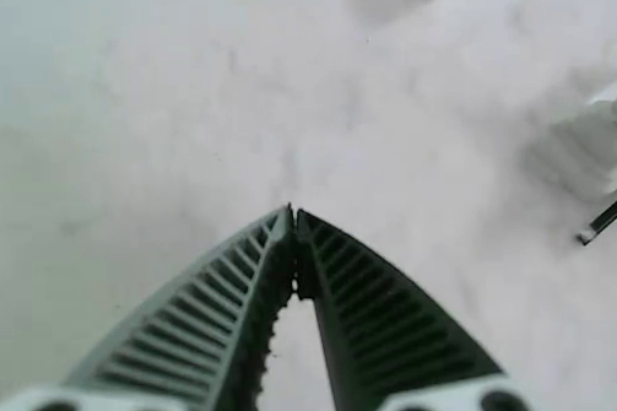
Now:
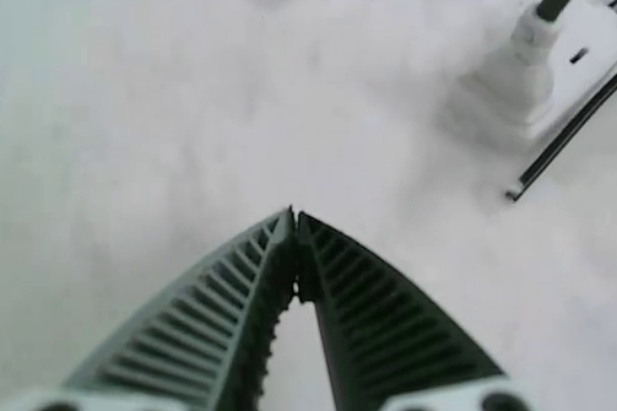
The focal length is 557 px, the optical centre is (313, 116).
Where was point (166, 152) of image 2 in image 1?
[262, 154]
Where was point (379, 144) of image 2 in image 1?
[462, 174]
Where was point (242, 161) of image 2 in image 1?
[332, 172]
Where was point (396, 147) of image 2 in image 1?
[478, 180]
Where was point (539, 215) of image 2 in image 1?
[604, 263]
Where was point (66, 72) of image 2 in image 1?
[175, 65]
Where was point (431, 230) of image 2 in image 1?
[502, 262]
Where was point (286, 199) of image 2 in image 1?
[370, 214]
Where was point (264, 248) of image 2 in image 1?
on the gripper
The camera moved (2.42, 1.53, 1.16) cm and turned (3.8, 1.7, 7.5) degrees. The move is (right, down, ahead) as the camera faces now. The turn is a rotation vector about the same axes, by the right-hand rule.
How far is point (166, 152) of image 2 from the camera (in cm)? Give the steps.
Same point in image 1: (262, 154)
Lens distortion: small
Corrected for the turn = (262, 154) rotated by (-3.8, -1.7, -7.5) degrees = (253, 199)
Shift in x = 253 - 166 = 87 px
Pixels from centre = 253 - 313 = -60 px
Depth = (focal length * move right - pixels from centre * move ahead) / shift = (557 * 2.42 - (-60) * 1.16) / 87 = (1347.94 - (-69.6)) / 87 = 1417.54 / 87 = 16.3 cm
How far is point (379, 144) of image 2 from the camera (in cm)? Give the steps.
Same point in image 1: (462, 174)
Lens distortion: small
Corrected for the turn = (462, 174) rotated by (-3.8, -1.7, -7.5) degrees = (454, 192)
Shift in x = 454 - 379 = 75 px
Pixels from centre = 454 - 313 = 141 px
Depth = (focal length * move right - pixels from centre * move ahead) / shift = (557 * 2.42 - 141 * 1.16) / 75 = (1347.94 - 163.56) / 75 = 1184.38 / 75 = 15.8 cm
